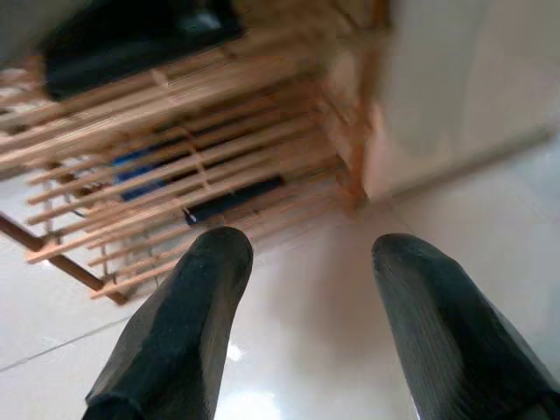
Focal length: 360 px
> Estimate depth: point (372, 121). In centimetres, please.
61.2 cm
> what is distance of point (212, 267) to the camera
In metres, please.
0.073 m
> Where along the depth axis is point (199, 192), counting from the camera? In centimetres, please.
62.1 cm
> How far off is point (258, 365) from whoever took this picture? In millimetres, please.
679 mm
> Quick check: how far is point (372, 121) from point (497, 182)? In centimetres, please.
43.7 cm
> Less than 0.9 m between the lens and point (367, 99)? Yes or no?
yes
